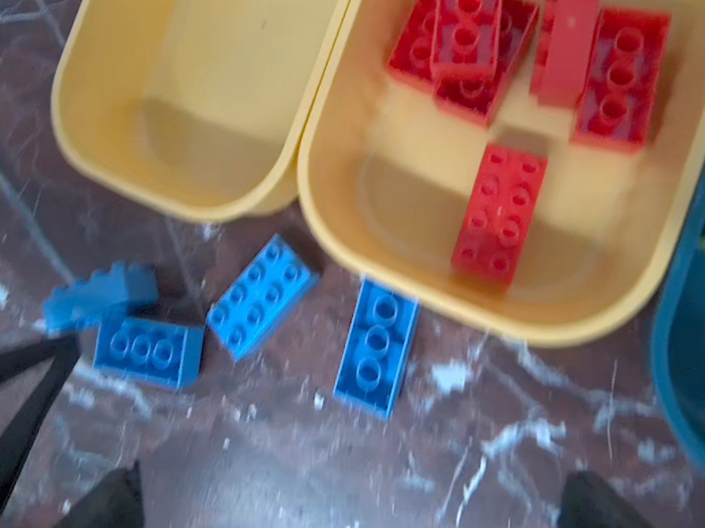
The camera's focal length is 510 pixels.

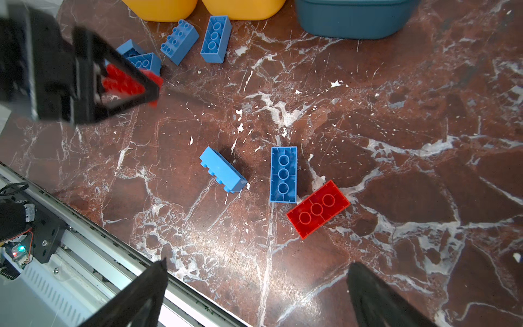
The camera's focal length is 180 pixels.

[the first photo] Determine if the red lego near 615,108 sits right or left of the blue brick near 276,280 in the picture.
right
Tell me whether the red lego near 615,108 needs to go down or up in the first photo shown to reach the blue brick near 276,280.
down
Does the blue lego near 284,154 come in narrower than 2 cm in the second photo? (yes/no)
no
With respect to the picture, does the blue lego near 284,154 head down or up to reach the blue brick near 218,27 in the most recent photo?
up
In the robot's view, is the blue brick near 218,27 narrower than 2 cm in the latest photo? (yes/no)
no
